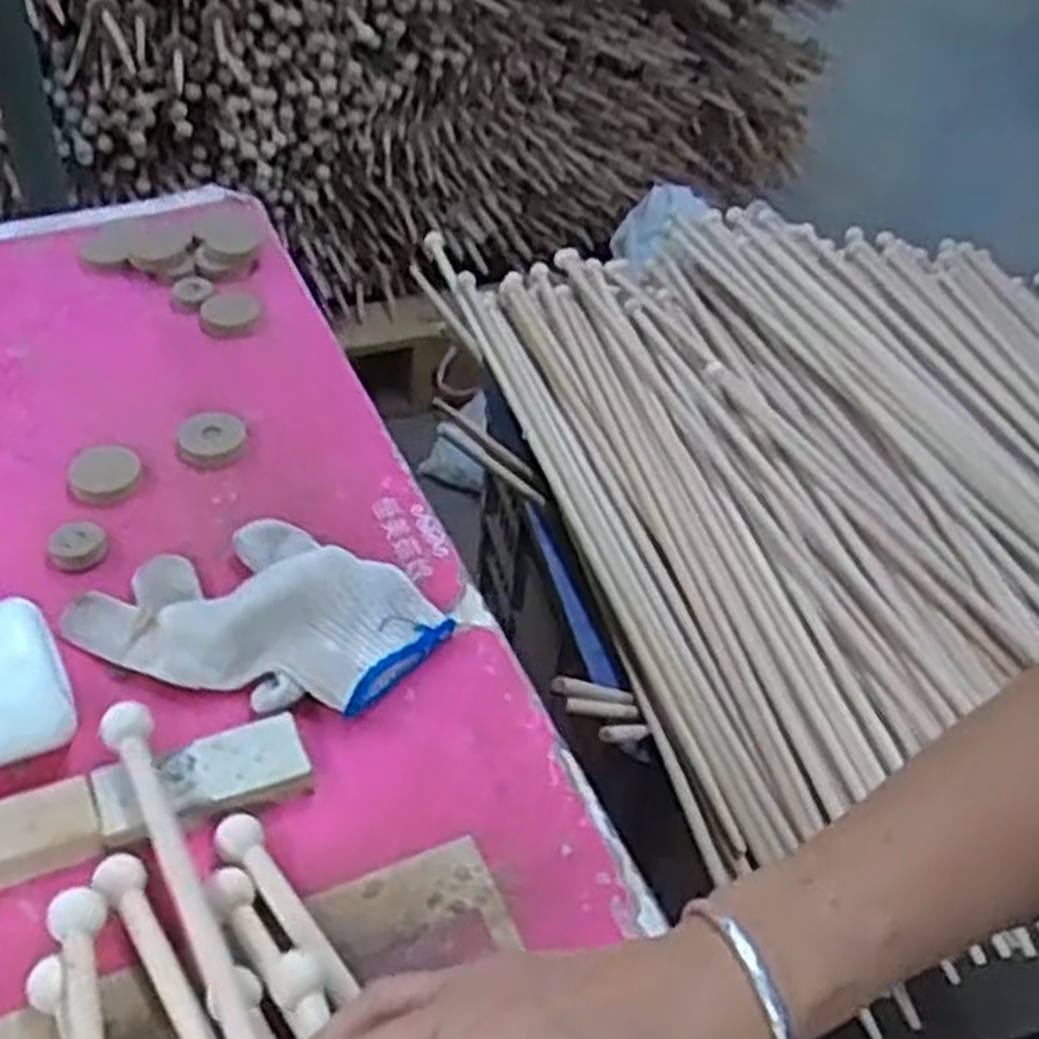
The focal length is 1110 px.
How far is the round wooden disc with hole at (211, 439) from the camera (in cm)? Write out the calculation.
Edge pixels: (175, 439), (248, 439)
Real size ~ 3.9 cm
Size in pixels = 248 - 175 = 73 px
Depth = focal length * real size / size in pixels = 1110 * 3.9 / 73 = 59.3 cm
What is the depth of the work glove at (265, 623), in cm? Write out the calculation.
Edge pixels: (61, 618), (455, 628)
Real size ~ 17.8 cm
Size in pixels = sqrt((455 - 61)**2 + (628 - 618)**2) = 394 px
Depth = focal length * real size / size in pixels = 1110 * 17.8 / 394 = 50.1 cm
